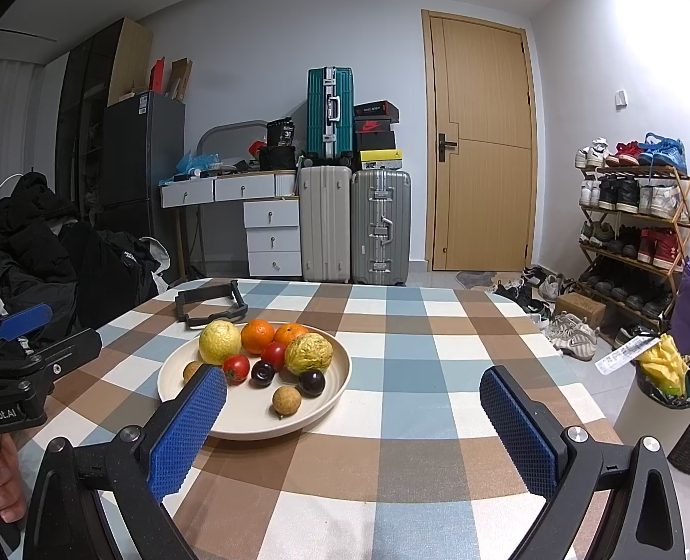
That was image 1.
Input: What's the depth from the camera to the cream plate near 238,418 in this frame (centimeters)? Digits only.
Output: 24
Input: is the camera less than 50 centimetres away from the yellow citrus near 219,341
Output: yes
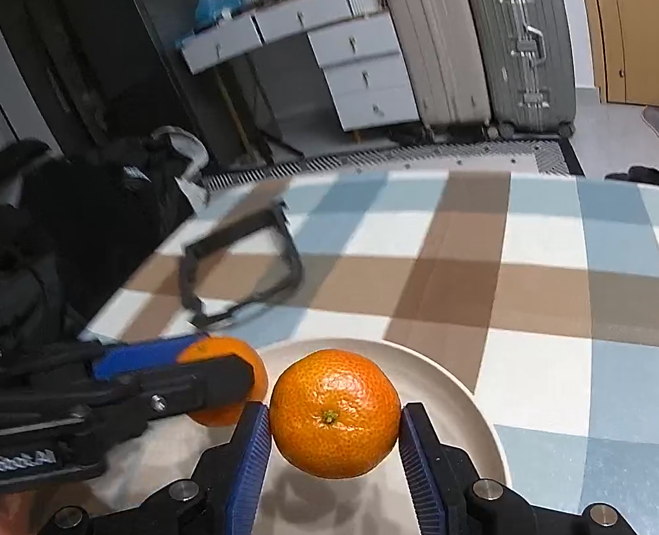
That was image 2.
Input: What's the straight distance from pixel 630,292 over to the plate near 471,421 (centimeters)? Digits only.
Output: 15
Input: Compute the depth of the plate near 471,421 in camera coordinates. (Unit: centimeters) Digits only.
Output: 16
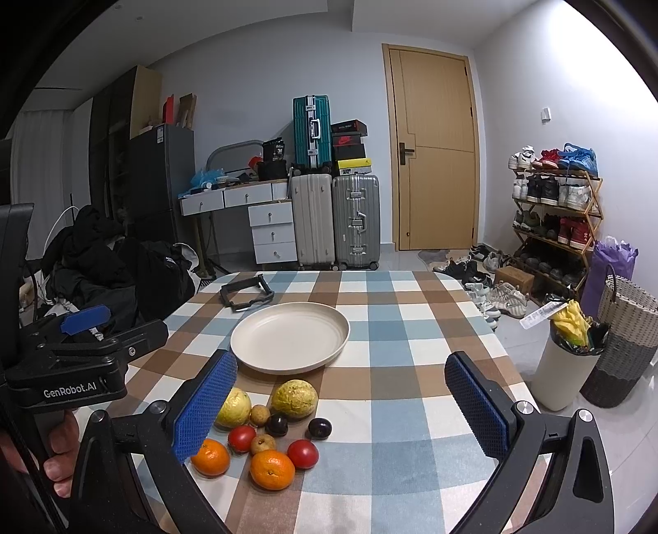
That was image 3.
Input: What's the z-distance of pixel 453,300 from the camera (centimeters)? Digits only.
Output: 52
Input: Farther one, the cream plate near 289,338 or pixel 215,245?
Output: pixel 215,245
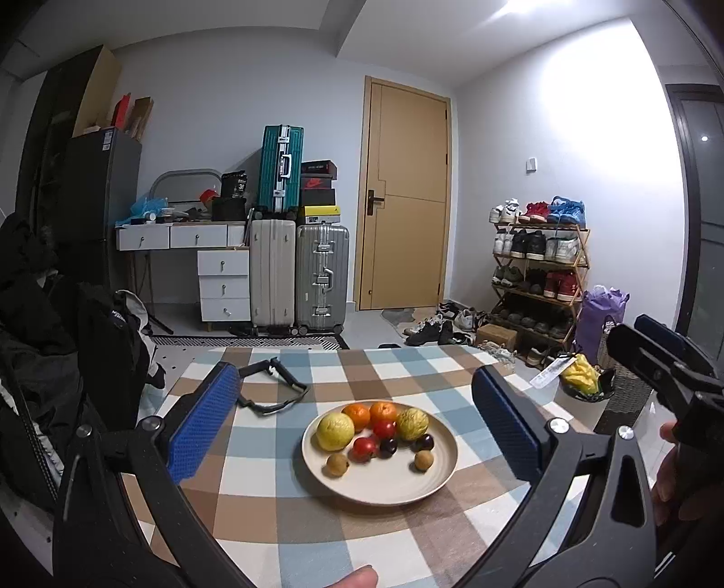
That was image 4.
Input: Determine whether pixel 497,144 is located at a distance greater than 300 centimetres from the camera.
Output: no
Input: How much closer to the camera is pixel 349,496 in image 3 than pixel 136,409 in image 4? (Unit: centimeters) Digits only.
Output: 35
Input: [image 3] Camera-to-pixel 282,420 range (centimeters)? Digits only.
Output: 24
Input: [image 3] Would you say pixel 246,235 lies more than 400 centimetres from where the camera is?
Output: no
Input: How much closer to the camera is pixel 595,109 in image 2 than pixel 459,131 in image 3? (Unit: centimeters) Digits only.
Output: 47
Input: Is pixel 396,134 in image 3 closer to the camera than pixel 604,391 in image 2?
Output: no
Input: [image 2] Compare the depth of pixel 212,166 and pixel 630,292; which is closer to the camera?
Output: pixel 630,292
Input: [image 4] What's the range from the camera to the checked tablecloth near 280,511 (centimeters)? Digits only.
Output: 21
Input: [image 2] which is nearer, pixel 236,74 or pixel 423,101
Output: pixel 423,101
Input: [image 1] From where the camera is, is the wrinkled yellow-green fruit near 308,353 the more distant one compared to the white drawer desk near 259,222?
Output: no
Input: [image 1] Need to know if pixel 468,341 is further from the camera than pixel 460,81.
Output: no
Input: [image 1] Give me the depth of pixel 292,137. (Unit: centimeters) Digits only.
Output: 170
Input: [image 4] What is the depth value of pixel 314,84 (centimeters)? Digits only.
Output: 195
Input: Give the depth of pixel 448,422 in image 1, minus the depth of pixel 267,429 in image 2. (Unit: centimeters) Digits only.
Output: 12
